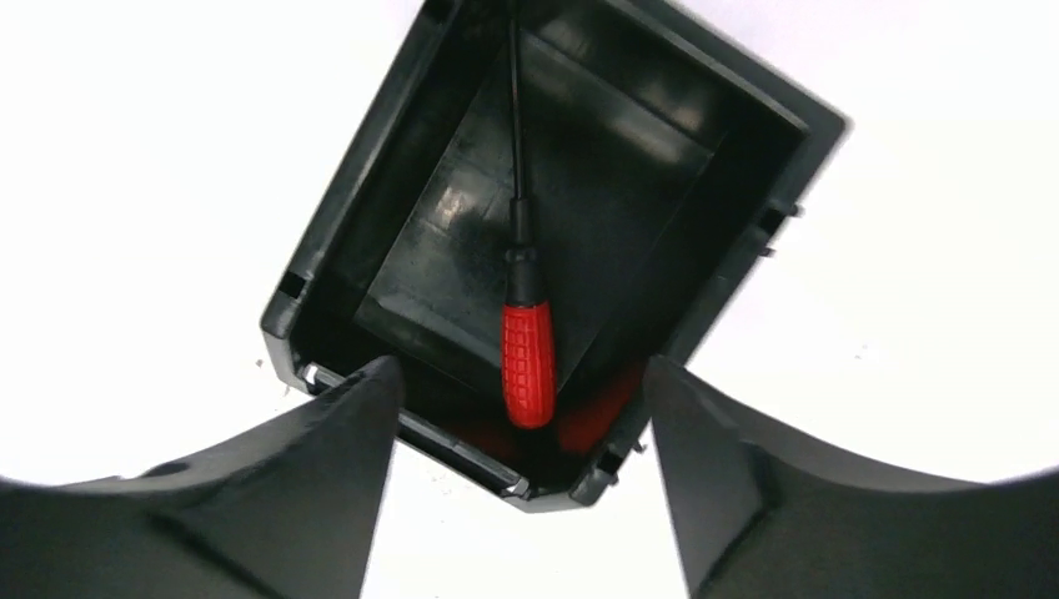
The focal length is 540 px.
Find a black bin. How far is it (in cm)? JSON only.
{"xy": [678, 142], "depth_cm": 22.5}
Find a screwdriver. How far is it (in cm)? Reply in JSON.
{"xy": [527, 342], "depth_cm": 22.1}
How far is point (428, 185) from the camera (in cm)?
22.9
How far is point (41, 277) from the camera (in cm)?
23.9
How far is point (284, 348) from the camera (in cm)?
17.3
